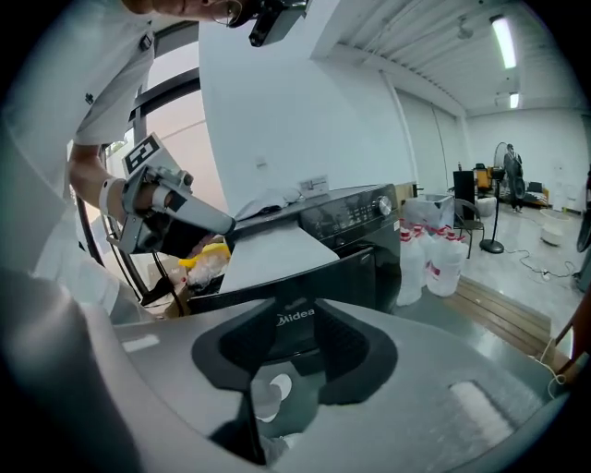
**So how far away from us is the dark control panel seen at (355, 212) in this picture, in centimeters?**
39.4 cm

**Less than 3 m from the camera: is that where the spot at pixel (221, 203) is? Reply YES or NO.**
YES

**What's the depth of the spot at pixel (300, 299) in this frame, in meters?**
0.144 m

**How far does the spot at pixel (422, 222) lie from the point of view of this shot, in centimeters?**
124.8 cm

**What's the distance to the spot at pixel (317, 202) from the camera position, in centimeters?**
41.2 cm

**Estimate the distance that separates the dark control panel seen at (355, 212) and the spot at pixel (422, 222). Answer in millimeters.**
1534 mm

